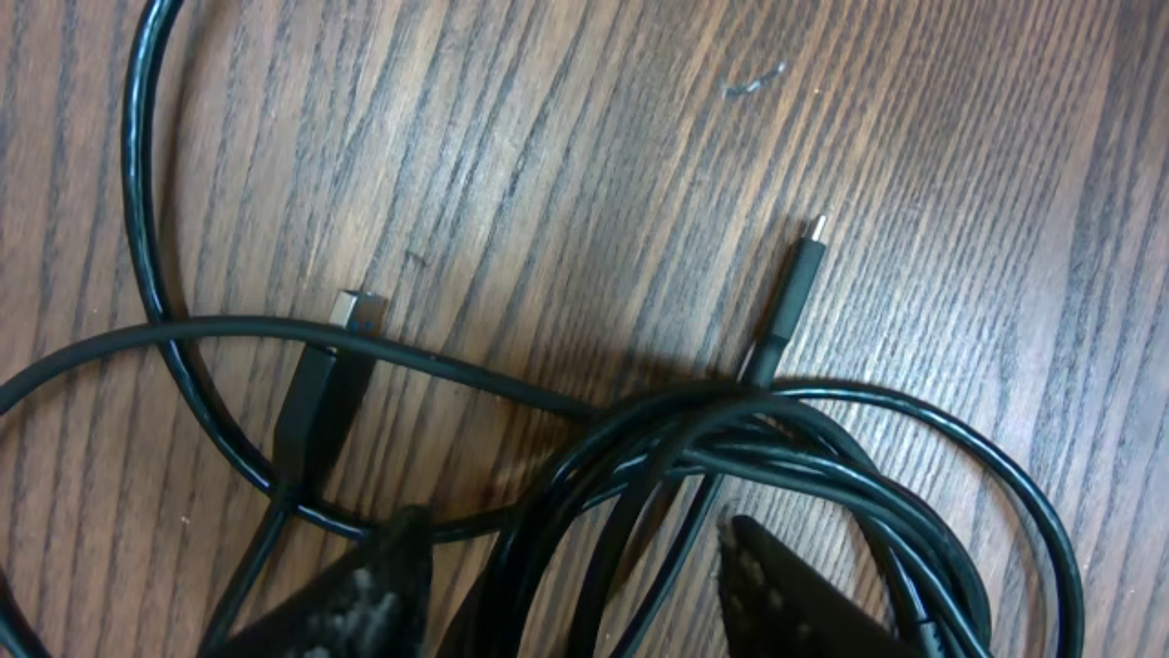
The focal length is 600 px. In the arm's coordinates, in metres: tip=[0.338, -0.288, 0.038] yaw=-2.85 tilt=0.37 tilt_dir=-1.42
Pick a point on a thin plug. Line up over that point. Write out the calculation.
Thin plug: pixel (800, 271)
Going straight down, the gripper lands at: (576, 495)
Gap right in the picture: about 0.053 m
Gap up in the picture: about 0.044 m
Picture right, in the arm's axes = (cos(yaw), sin(yaw)) = (cos(-2.85), sin(-2.85)) = (-0.958, -0.287)
Picture up, in the arm's axes = (-sin(yaw), cos(yaw)) = (0.287, -0.958)
Move = gap right * picture right + gap up * picture up = 0.053 * (-0.958, -0.287) + 0.044 * (0.287, -0.958) = (-0.038, -0.057) m
Target = tip + move = (0.338, -0.288) + (-0.038, -0.057) = (0.300, -0.345) m
Distance to move = sqrt((-0.038)^2 + (-0.057)^2) = 0.069 m
Already lined up (within 0.02 m)? 0.069 >= 0.02, so no
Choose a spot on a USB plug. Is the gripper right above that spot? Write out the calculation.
USB plug: pixel (344, 315)
Going straight down, the gripper lands at: (576, 495)
Gap right in the picture: about -0.051 m
Gap up in the picture: about 0.033 m
Picture right, in the arm's axes = (cos(yaw), sin(yaw)) = (cos(-2.85), sin(-2.85)) = (-0.958, -0.287)
Picture up, in the arm's axes = (-sin(yaw), cos(yaw)) = (0.287, -0.958)
Move = gap right * picture right + gap up * picture up = -0.051 * (-0.958, -0.287) + 0.033 * (0.287, -0.958) = (0.058, -0.017) m
Target = tip + move = (0.338, -0.288) + (0.058, -0.017) = (0.396, -0.305) m
Distance to move = sqrt(0.058^2 + (-0.017)^2) = 0.060 m
Lined up (within 0.02 m)? 0.060 >= 0.02, so no
